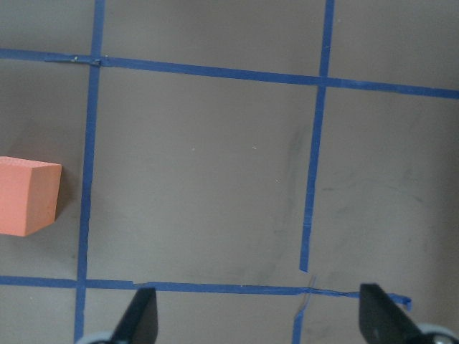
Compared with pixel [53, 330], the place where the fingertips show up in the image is higher.
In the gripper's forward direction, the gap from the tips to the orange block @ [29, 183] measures 5.5 inches.
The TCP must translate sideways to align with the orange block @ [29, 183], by 7.6 inches to the left.
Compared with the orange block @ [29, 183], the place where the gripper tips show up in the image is lower.
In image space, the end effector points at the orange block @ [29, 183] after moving up.
